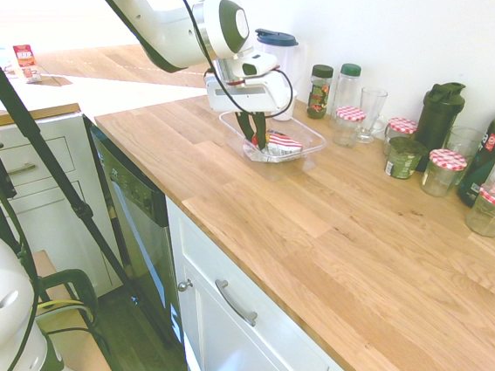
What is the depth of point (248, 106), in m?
0.736
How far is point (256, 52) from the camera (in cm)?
68.8
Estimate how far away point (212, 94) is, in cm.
77.1
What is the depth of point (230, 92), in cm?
74.4
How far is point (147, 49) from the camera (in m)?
0.570
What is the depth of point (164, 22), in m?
0.561
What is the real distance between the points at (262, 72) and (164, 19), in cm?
18.8
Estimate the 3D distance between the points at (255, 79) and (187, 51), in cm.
14.5
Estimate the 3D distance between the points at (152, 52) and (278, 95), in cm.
24.2
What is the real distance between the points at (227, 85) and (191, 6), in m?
0.189
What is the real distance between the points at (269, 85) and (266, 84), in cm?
0.7
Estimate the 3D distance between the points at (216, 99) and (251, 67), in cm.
15.4
